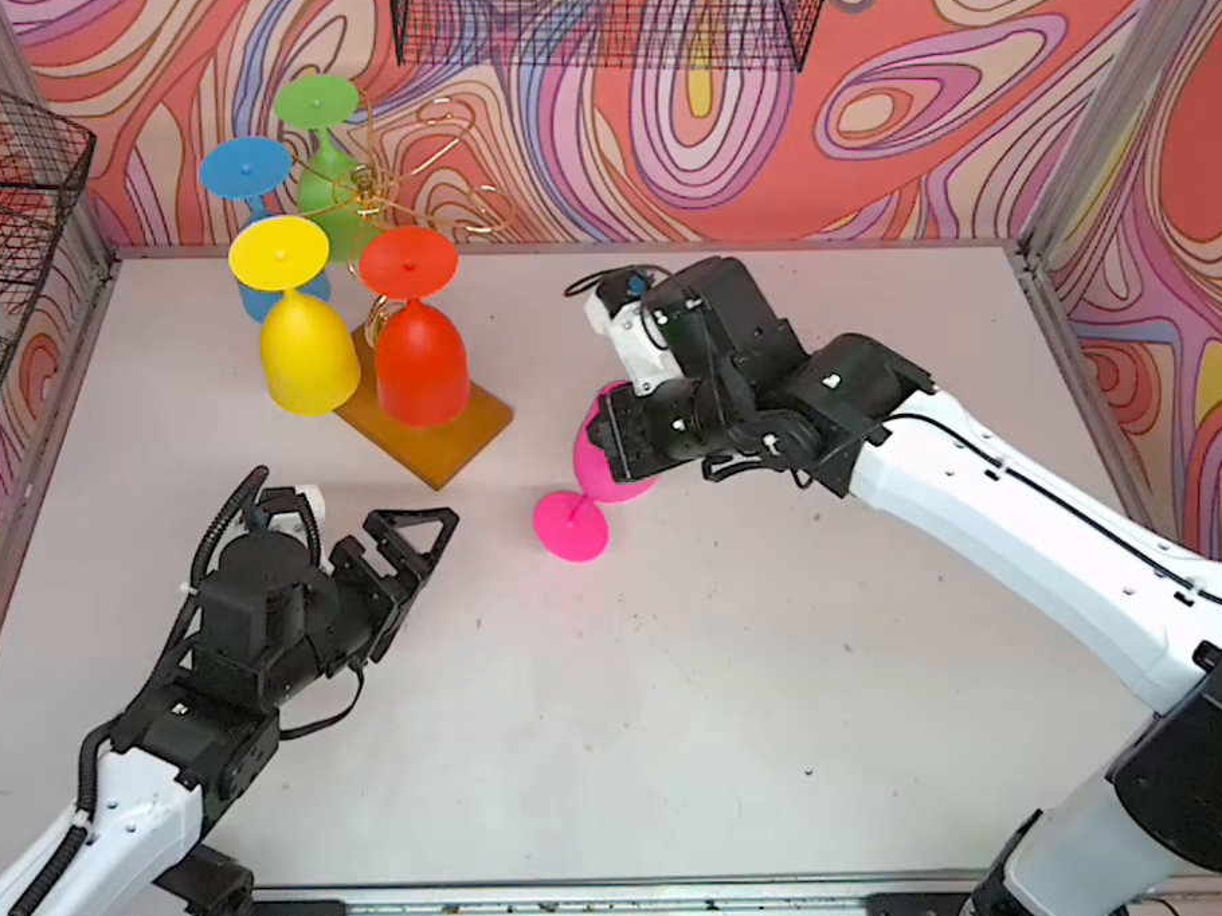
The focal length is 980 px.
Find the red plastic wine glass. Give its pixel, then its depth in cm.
(425, 374), 84.0 cm
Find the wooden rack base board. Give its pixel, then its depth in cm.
(439, 454), 102.6 cm
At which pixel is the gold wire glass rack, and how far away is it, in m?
(392, 159), 1.183 m
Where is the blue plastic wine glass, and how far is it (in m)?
(251, 169), 0.824 m
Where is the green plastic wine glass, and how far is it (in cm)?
(329, 188), 84.1 cm
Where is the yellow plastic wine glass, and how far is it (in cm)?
(312, 365), 84.0 cm
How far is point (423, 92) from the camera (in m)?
1.113
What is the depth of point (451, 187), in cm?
120.7
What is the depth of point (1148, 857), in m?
0.529
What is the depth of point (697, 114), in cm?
114.9
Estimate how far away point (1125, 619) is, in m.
0.454
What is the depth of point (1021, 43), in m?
1.071
